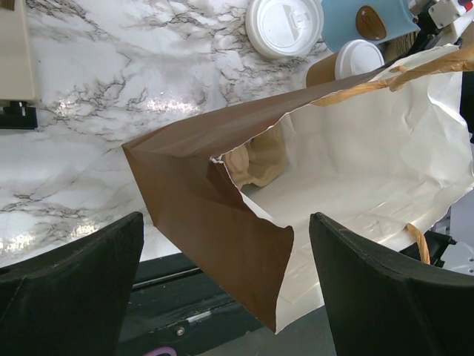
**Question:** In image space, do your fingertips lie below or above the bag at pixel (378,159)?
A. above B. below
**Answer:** B. below

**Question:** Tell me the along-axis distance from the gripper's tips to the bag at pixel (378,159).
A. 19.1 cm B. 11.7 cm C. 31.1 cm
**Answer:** B. 11.7 cm

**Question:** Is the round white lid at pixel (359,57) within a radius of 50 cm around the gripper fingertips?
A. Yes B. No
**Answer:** A. Yes

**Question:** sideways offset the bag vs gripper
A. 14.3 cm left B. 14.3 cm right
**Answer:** B. 14.3 cm right

